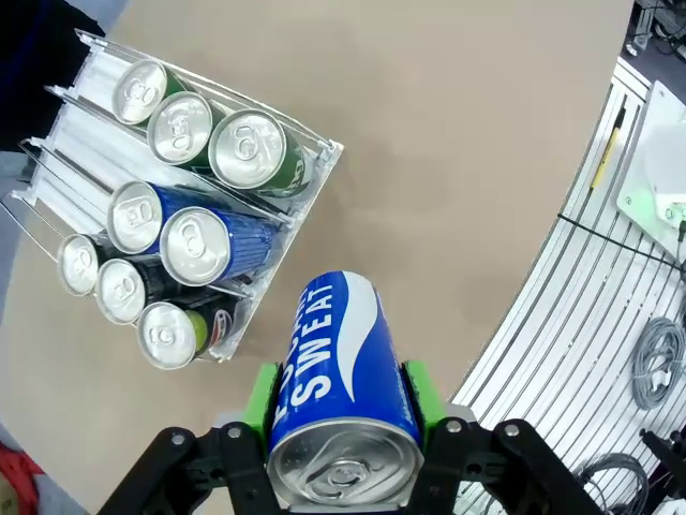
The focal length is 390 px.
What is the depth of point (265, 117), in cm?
23.0
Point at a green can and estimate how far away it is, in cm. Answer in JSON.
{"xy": [146, 83], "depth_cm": 23.8}
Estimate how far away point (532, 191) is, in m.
0.351
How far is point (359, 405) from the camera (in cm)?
10.5
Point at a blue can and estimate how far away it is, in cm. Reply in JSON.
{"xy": [208, 246], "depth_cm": 23.8}
